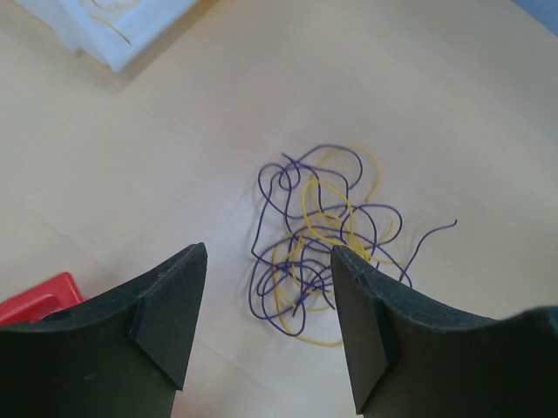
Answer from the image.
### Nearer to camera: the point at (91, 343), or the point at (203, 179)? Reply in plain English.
Depth-wise, of the point at (91, 343) and the point at (203, 179), the nearer is the point at (91, 343).

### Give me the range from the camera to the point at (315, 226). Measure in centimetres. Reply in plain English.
The distance between the lens and the point at (315, 226) is 31.2 cm.

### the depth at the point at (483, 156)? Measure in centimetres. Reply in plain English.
Measured from the camera, the point at (483, 156) is 38.5 cm away.

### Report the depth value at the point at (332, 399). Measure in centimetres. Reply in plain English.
Looking through the camera, the point at (332, 399) is about 27.5 cm away.

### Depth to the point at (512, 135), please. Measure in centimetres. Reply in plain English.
In camera coordinates, the point at (512, 135) has a depth of 40.5 cm.

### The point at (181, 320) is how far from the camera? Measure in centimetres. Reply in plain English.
The point at (181, 320) lies at roughly 11.8 cm from the camera.

